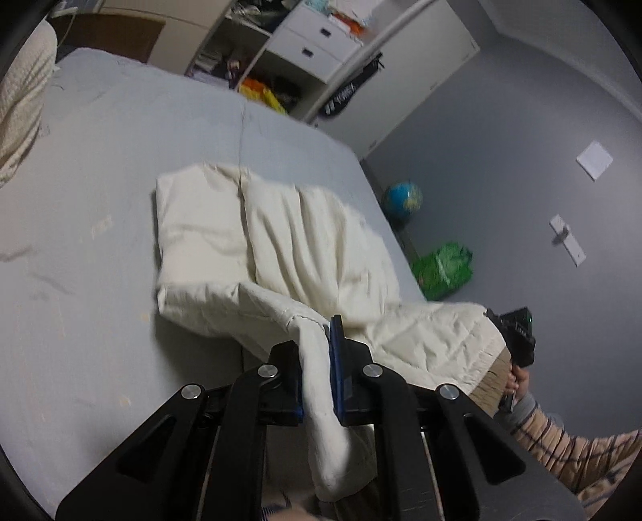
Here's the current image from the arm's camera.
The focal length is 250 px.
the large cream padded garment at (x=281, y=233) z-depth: 1.2 feet.
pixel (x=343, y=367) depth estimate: 0.3 feet.
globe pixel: (x=402, y=198)
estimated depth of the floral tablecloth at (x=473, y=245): No floral tablecloth visible.
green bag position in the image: (x=441, y=273)
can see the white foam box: 0.
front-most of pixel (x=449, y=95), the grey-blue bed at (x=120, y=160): The grey-blue bed at (x=120, y=160).
